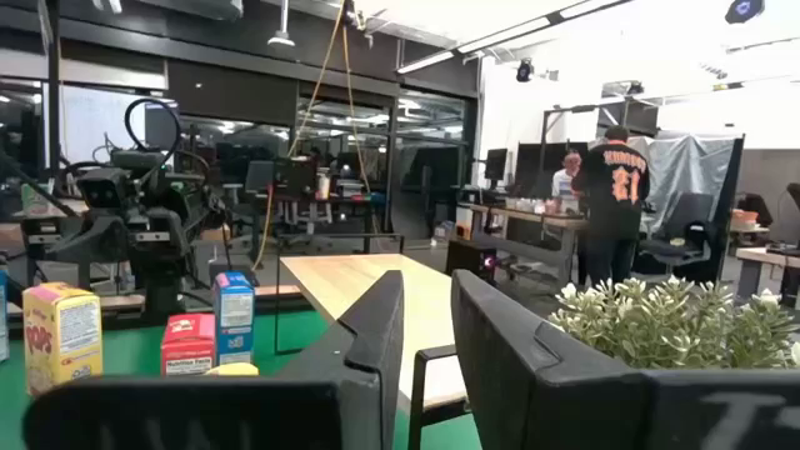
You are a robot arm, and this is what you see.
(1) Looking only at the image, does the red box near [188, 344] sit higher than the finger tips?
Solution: no
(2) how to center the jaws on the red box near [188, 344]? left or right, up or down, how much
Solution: left 20 centimetres, down 17 centimetres
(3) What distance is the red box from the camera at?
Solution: approx. 36 centimetres
